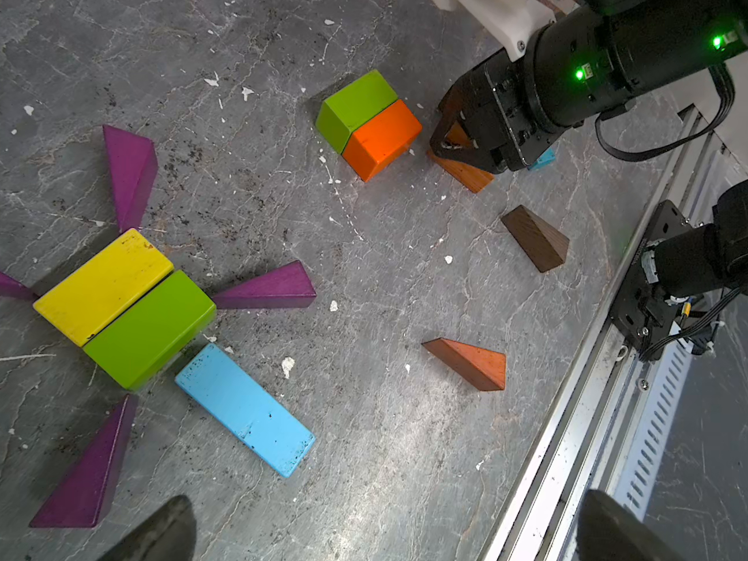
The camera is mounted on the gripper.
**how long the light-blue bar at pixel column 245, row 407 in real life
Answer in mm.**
About 86 millimetres, I think.

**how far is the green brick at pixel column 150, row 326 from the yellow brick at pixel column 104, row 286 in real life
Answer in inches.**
It comes to 1.2 inches.

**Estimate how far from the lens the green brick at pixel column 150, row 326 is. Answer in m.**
Close to 0.208 metres.

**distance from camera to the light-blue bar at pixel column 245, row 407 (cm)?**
The light-blue bar at pixel column 245, row 407 sits about 23.0 centimetres away.

